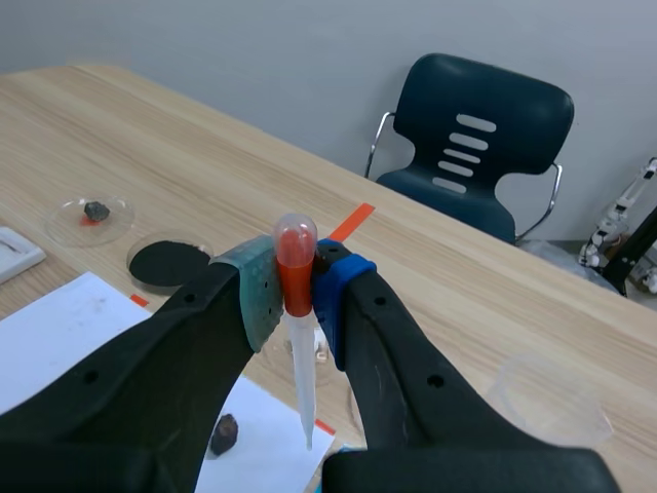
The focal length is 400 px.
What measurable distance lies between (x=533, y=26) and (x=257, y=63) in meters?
0.757

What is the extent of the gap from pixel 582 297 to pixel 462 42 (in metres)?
0.839

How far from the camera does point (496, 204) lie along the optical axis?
1.235 meters

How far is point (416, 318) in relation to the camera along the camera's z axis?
44.9 cm

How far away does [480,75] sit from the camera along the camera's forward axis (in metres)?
1.039

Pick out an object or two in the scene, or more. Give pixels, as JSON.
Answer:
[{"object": "dropper", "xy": [304, 375]}]

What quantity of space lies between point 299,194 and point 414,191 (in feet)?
2.297

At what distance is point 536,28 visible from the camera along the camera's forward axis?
1065mm

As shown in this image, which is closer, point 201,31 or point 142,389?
point 142,389

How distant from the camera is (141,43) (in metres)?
1.073

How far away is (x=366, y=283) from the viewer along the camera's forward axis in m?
0.094

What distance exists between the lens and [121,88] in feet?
2.393

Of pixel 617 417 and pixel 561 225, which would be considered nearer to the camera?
pixel 617 417

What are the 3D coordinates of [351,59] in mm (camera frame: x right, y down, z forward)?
(47, -521, 1124)

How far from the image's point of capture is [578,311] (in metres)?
0.508

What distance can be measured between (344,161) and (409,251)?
85.9 centimetres

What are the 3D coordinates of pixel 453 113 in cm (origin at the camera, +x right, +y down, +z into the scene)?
(32.6, -36.1, 110.4)

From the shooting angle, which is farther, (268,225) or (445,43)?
(445,43)
